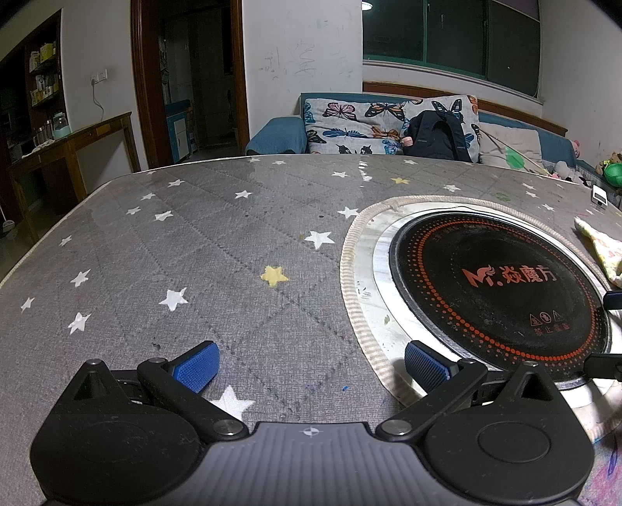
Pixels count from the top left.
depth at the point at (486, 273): 20 centimeters.
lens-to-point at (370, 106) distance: 140 centimeters.
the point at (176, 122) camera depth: 244 centimeters.
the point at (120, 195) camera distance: 34 centimeters.
